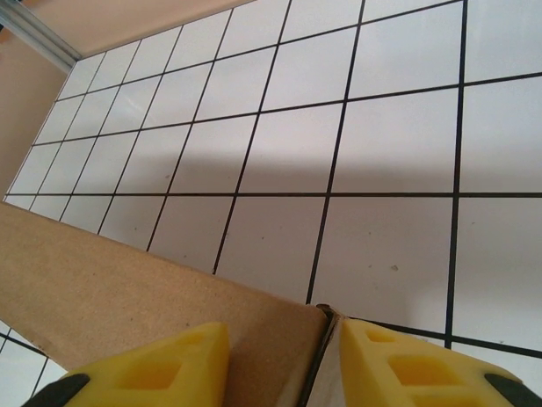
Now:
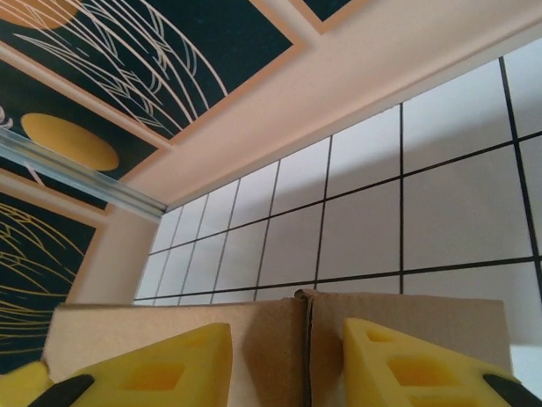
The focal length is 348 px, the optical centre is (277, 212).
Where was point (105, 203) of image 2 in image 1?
[1, 27]
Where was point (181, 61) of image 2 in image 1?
out of view
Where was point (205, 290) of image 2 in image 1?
[128, 131]
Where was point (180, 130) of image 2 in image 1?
out of view
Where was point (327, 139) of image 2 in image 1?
out of view
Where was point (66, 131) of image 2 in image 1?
out of view
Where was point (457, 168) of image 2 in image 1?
[408, 22]
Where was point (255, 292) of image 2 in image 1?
[189, 128]
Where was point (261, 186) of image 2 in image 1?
[207, 35]
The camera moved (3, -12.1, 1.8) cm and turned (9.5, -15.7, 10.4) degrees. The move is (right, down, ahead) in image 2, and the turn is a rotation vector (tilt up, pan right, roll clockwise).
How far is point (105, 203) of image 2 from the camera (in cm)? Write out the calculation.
Same point in image 1: (1, 27)
Lens distortion: small
Without the rotation = (1, 27) rotated by (-9.5, 15.7, -10.4) degrees = (124, 151)
Disparity in y = 151 - 203 = -52 px
Pixels from centre = 151 - 212 = -61 px
Depth = (focal length * move down - pixels from centre * move ahead) / disparity = (348 * (-12.1) - (-61) * 1.8) / (-52) = (-4210.8 - (-109.8)) / (-52) = -4101 / (-52) = 78.9 cm
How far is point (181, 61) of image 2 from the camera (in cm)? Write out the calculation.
Same point in image 1: out of view, so can't triangulate
Depth: about 44.3 cm
